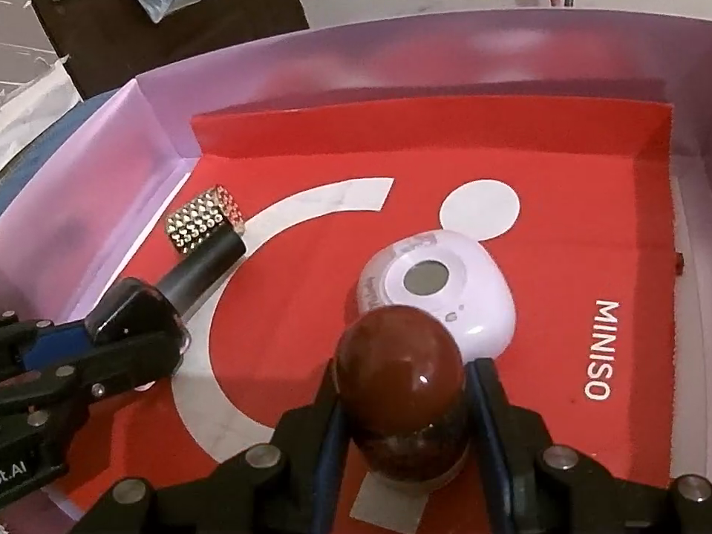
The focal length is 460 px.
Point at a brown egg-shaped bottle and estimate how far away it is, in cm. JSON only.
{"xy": [397, 362], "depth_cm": 8.5}
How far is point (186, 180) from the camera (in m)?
0.259
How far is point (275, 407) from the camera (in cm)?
14.4
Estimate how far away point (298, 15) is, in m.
1.291
